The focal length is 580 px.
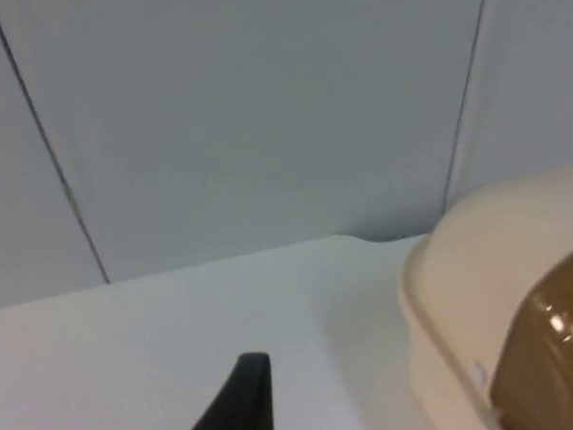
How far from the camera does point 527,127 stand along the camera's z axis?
0.65 m

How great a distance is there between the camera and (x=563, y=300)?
336mm

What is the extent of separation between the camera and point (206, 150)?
568 millimetres

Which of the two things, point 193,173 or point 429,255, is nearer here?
point 429,255

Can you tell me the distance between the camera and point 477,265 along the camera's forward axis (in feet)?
1.26

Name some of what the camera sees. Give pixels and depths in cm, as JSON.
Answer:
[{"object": "grey partition wall", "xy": [243, 114], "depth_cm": 55.1}]

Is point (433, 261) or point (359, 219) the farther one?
point (359, 219)

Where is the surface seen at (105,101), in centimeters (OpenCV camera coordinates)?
(-15.5, -9.7, 50.9)

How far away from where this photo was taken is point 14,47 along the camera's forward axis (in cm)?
45.9

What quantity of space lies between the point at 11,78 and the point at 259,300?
31.8 centimetres

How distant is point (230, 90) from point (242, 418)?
0.47 m

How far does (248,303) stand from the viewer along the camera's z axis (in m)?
0.63

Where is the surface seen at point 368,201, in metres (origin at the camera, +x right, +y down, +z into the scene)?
(0.094, -0.015, 0.669)

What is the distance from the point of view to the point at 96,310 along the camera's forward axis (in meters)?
0.63

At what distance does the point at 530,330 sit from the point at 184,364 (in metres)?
0.34

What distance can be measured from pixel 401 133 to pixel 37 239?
38.4 centimetres

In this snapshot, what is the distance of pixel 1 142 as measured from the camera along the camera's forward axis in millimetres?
510

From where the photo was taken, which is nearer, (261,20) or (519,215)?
(519,215)
